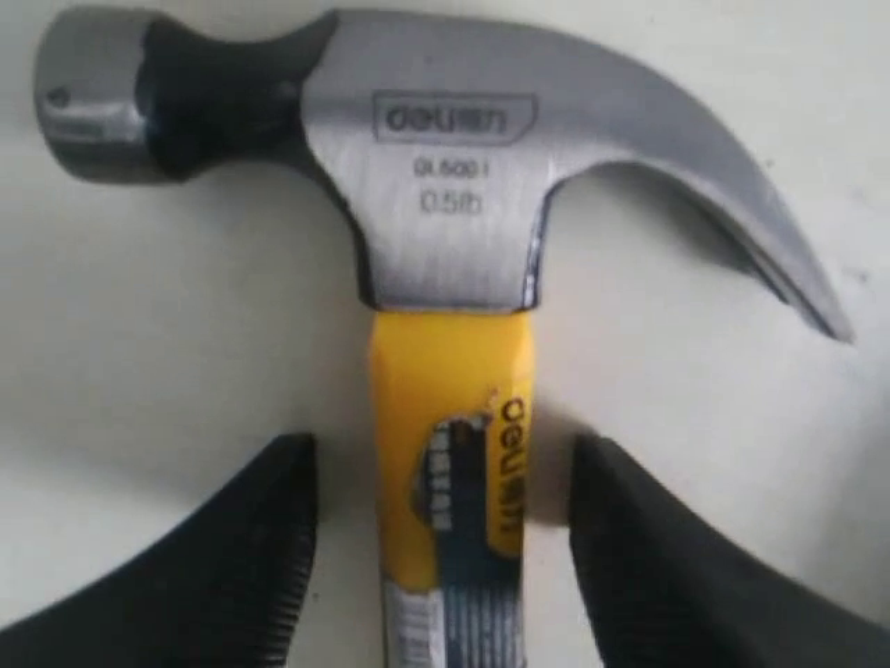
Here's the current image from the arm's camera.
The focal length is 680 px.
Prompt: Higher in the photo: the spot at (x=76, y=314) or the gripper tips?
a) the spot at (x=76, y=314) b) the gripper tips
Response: a)

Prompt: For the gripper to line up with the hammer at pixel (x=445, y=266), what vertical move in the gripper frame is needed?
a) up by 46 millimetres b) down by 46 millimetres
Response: a)

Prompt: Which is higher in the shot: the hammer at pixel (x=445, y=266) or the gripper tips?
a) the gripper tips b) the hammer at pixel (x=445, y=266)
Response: b)

